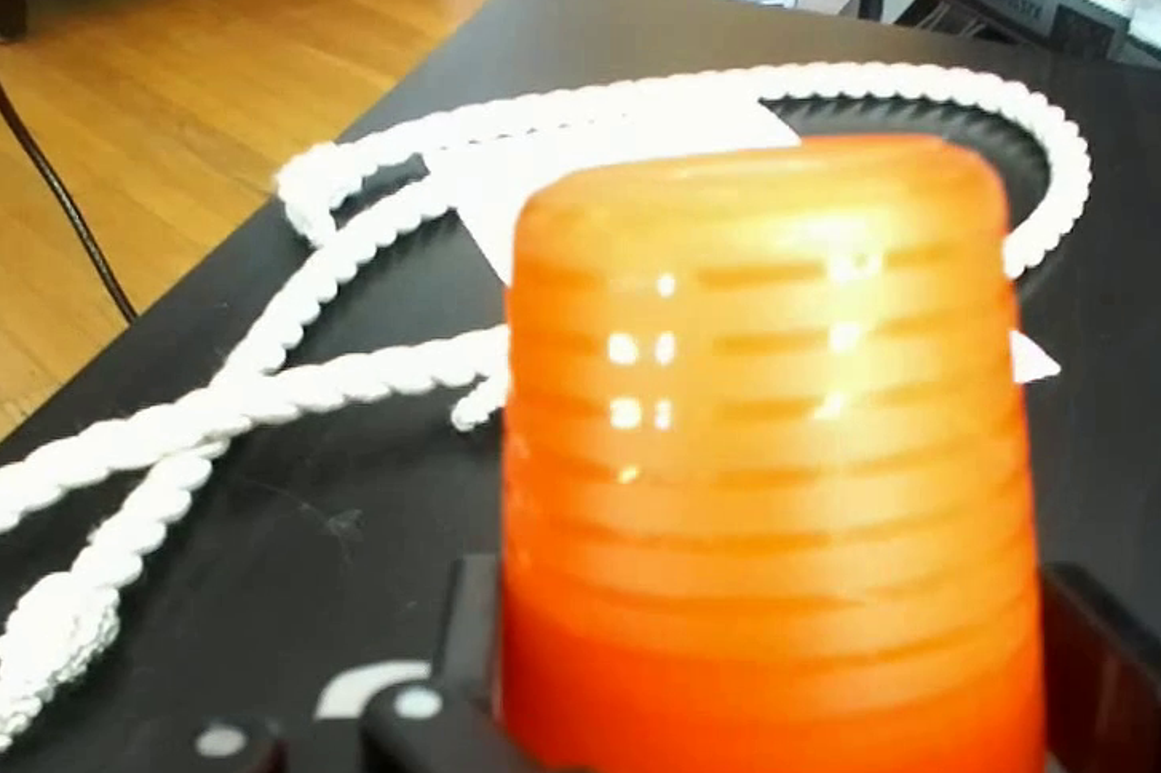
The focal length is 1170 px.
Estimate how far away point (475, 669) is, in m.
0.129
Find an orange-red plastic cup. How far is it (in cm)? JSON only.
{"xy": [770, 590], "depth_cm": 12.7}
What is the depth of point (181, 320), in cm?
34.1
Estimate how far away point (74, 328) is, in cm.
123.2
